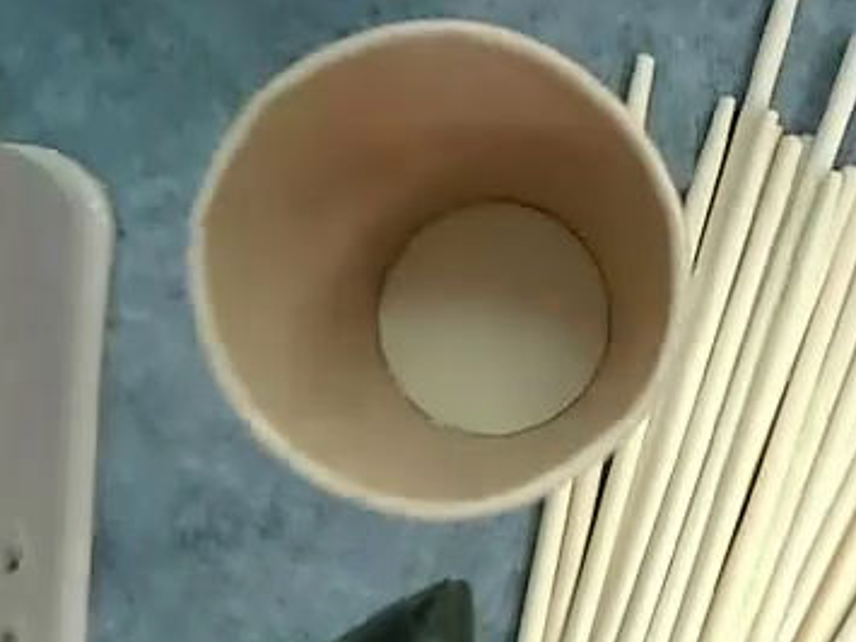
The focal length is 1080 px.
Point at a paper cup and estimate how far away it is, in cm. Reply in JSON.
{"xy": [437, 261], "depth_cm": 25.1}
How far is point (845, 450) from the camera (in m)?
0.252
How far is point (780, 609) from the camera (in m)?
0.248
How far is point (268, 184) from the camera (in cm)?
17.4
